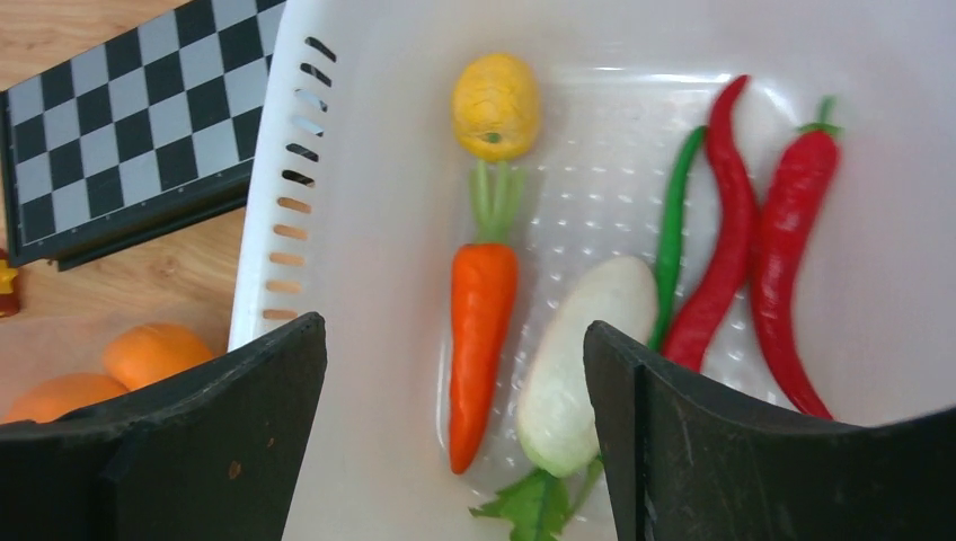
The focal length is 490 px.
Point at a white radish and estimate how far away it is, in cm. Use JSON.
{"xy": [612, 298], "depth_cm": 25.8}
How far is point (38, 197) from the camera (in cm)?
39.0
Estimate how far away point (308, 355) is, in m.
0.13
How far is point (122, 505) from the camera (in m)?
0.06
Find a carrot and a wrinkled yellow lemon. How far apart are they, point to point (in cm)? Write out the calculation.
Carrot: at (486, 258), depth ≈ 28.7 cm
Wrinkled yellow lemon: at (496, 98), depth ≈ 27.6 cm
Difference in the image plane ≈ 9.1 cm
Depth difference = 28.7 − 27.6 = 1.1 cm
Distance = √(difference in the image plane² + depth difference²) = √(9.1² + 1.1²) = 9.2 cm
